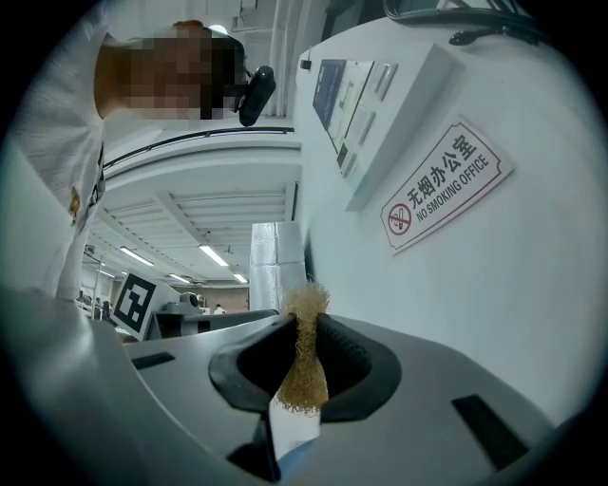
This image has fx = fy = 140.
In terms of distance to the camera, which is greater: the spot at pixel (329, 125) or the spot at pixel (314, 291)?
spot at pixel (329, 125)

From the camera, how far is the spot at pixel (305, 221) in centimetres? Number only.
124.2

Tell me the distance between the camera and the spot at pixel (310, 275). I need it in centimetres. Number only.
105.1

